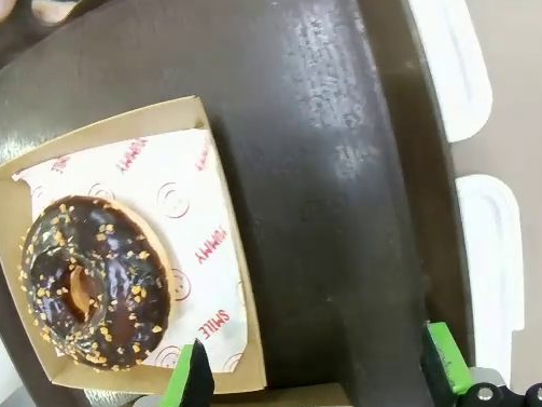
Question: What's the distance from my viewpoint to point (492, 136)? Answer in a sentence.
Answer: The range from the camera to point (492, 136) is 34.9 centimetres.

Question: point (65, 241) vs point (539, 136), which is further away
Answer in a sentence.
Answer: Given point (65, 241) and point (539, 136), the farther one from the lens is point (539, 136).

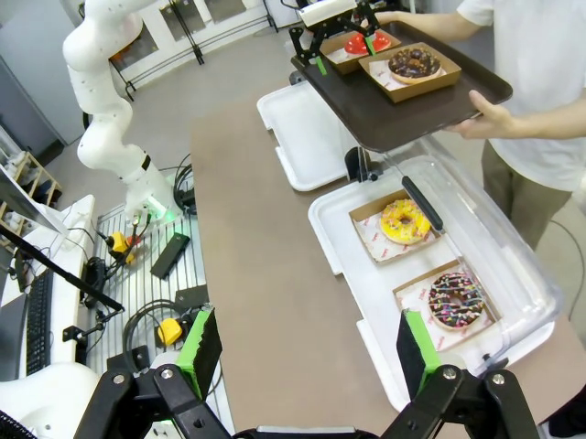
Question: What's the distance from my viewpoint to point (255, 356)? Answer in a sentence.
Answer: The range from the camera to point (255, 356) is 55.3 centimetres.

Question: point (77, 45) vs point (66, 179), which is further away
Answer in a sentence.
Answer: Given point (77, 45) and point (66, 179), the farther one from the lens is point (66, 179).

